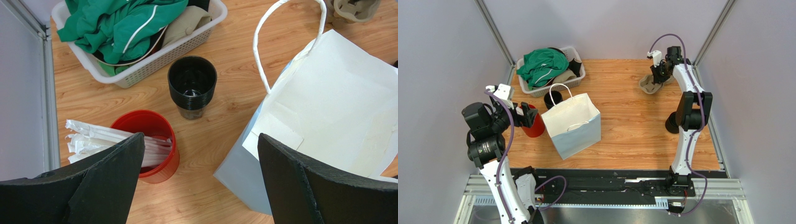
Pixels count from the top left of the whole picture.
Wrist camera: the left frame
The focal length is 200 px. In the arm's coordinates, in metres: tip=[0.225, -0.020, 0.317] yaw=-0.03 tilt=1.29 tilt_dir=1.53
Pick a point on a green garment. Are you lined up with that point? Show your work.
Green garment: at (117, 23)
Spot straight below the gripper: (195, 181)
Offset right in the picture ≈ -0.166 m
Offset up in the picture ≈ 0.286 m
Picture right, in the arm's axes = (cos(yaw), sin(yaw)) = (cos(-0.03), sin(-0.03)) = (1.000, -0.030)
Picture up, in the arm's axes = (-sin(yaw), cos(yaw)) = (0.030, 1.000)
Move = offset right × picture right + offset up × picture up = -0.166 × (1.000, -0.030) + 0.286 × (0.030, 1.000) = (-0.157, 0.291) m
Target = tip + move = (0.225, -0.020) + (-0.157, 0.291) = (0.068, 0.271) m
Distance to move = √((-0.157)² + 0.291²) = 0.331 m
Lined up (within 0.02 m)? 0.331 ≥ 0.02, so no
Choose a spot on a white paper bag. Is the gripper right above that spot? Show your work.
White paper bag: at (336, 107)
Spot straight below the gripper: (195, 181)
Offset right in the picture ≈ 0.234 m
Offset up in the picture ≈ 0.104 m
Picture right, in the arm's axes = (cos(yaw), sin(yaw)) = (cos(-0.03), sin(-0.03)) = (1.000, -0.030)
Picture up, in the arm's axes = (-sin(yaw), cos(yaw)) = (0.030, 1.000)
Move = offset right × picture right + offset up × picture up = 0.234 × (1.000, -0.030) + 0.104 × (0.030, 1.000) = (0.237, 0.097) m
Target = tip + move = (0.225, -0.020) + (0.237, 0.097) = (0.462, 0.077) m
Distance to move = √(0.237² + 0.097²) = 0.256 m
Lined up (within 0.02 m)? 0.256 ≥ 0.02, so no
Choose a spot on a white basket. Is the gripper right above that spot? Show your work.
White basket: at (154, 56)
Spot straight below the gripper: (195, 181)
Offset right in the picture ≈ -0.092 m
Offset up in the picture ≈ 0.238 m
Picture right, in the arm's axes = (cos(yaw), sin(yaw)) = (cos(-0.03), sin(-0.03)) = (1.000, -0.030)
Picture up, in the arm's axes = (-sin(yaw), cos(yaw)) = (0.030, 1.000)
Move = offset right × picture right + offset up × picture up = -0.092 × (1.000, -0.030) + 0.238 × (0.030, 1.000) = (-0.085, 0.241) m
Target = tip + move = (0.225, -0.020) + (-0.085, 0.241) = (0.140, 0.221) m
Distance to move = √((-0.085)² + 0.241²) = 0.256 m
Lined up (within 0.02 m)? 0.256 ≥ 0.02, so no
